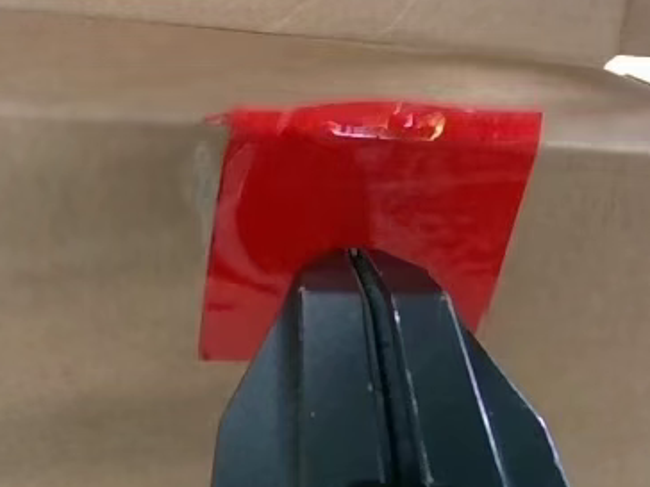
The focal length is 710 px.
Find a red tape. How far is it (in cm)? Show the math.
Location: (359, 184)
Edge pixels: (213, 231), (513, 231)
Apparent span = 513 - 213 = 300 px
Real span ~ 4.4 cm
Distance = focal length * real span / apparent span = 710 * 4.4 / 300 = 10.4 cm
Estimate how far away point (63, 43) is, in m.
0.13
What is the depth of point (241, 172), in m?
0.10
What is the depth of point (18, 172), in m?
0.09
